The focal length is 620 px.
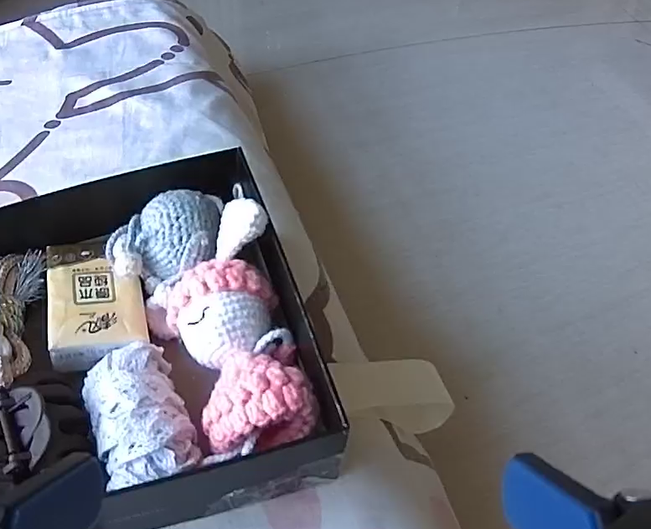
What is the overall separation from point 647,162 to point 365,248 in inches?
15.69

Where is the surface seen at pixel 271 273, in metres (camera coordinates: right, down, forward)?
(-0.027, 0.004, 0.310)

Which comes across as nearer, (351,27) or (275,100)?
(275,100)

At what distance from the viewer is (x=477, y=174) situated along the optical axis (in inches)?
26.90

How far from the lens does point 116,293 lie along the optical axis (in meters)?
0.33

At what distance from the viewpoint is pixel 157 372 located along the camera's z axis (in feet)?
0.98

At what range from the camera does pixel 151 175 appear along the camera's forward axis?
0.34 meters

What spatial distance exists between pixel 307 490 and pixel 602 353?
0.37 m

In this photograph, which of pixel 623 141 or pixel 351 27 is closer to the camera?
pixel 623 141

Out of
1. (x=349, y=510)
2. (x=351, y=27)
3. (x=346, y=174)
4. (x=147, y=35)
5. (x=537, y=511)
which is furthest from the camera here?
(x=351, y=27)

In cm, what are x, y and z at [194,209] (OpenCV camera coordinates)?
(-6.9, -2.9, 32.4)

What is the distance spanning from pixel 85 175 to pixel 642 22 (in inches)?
38.12

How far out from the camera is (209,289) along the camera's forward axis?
0.968ft

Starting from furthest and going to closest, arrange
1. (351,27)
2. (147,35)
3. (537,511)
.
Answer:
(351,27), (147,35), (537,511)

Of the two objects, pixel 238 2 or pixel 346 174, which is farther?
pixel 238 2

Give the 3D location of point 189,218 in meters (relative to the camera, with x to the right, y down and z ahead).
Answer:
(-0.071, -0.024, 0.320)

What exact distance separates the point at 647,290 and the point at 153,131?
50.3 centimetres

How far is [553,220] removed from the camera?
2.122 feet

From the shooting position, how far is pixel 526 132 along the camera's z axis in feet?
2.40

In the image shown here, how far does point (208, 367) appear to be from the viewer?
0.30 meters

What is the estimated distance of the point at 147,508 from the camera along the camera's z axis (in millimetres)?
247

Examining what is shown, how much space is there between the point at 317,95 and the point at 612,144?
379 millimetres

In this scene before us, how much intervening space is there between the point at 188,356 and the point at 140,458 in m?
0.07
